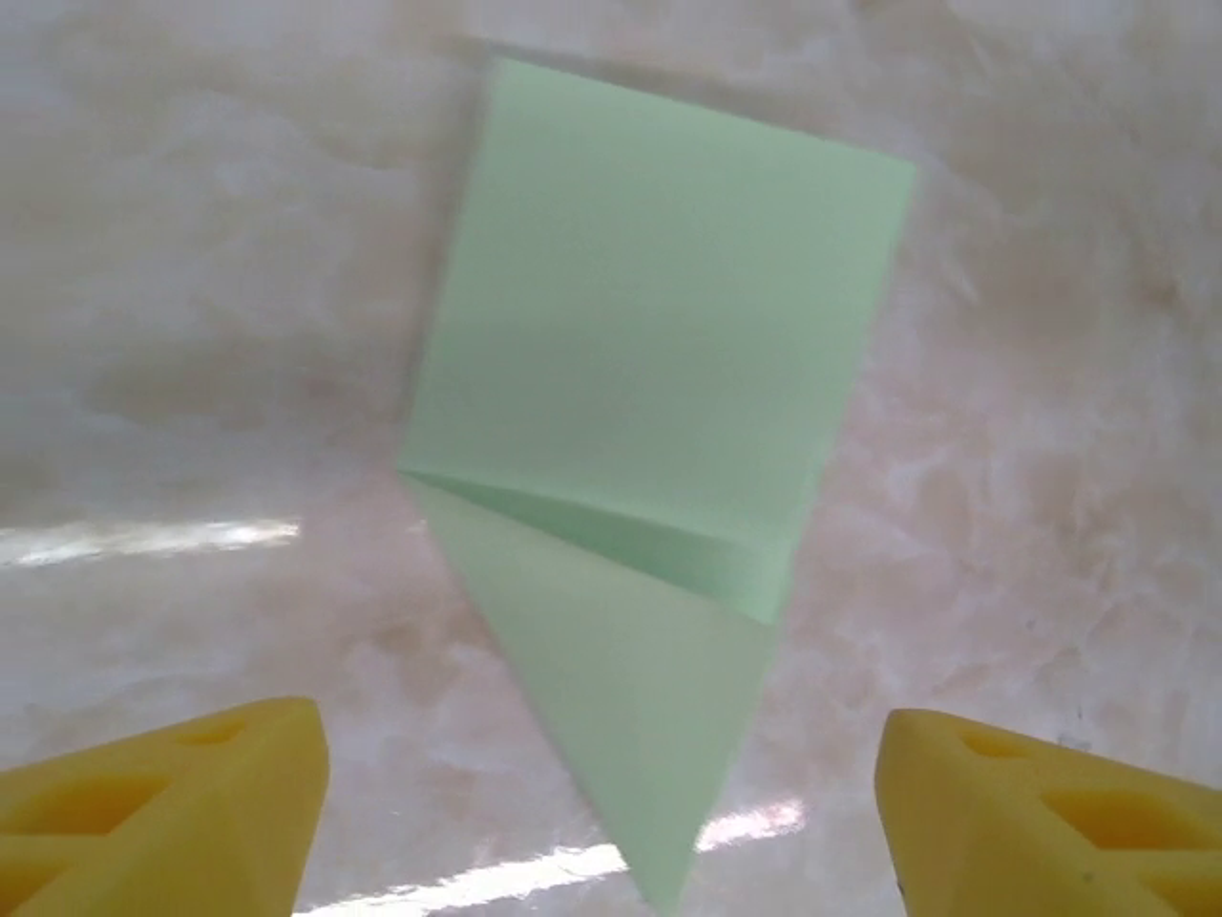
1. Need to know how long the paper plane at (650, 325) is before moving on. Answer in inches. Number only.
6.2
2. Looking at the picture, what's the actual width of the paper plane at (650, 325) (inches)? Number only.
4.2
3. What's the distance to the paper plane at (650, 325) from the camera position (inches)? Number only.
7.3
